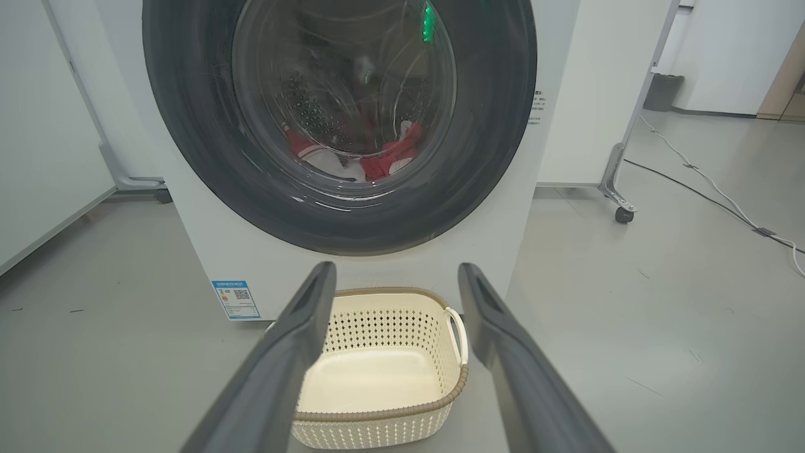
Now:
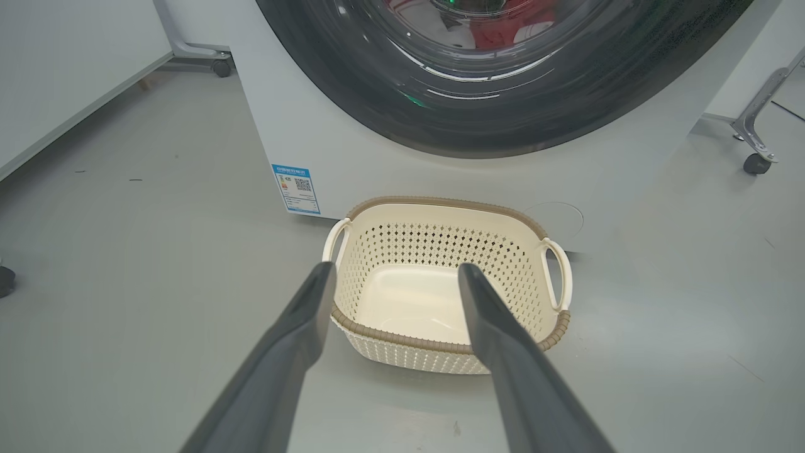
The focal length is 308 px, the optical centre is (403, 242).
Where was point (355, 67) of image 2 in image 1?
[273, 202]
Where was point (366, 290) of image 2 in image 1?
[307, 383]
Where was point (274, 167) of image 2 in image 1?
[214, 283]
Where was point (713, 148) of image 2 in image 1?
[589, 207]
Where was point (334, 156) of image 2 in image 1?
[267, 267]
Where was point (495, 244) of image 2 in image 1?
[415, 318]
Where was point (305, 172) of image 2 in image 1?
[243, 283]
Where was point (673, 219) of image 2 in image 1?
[565, 271]
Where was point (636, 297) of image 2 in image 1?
[544, 343]
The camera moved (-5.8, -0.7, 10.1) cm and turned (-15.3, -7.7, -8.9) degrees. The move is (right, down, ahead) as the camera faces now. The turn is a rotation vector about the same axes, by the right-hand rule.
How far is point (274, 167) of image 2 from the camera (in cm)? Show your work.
Same point in image 1: (214, 283)
Lens distortion: small
Without the rotation = (214, 283) rotated by (15.3, 7.7, 8.9) degrees = (268, 175)
Shift in y = 175 - 167 = 8 px, too small to triangulate
Depth by eye ≈ 51.5 cm
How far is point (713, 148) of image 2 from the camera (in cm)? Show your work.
Same point in image 1: (589, 207)
Lens distortion: too large to triangulate
Depth by eye ≈ 91.5 cm
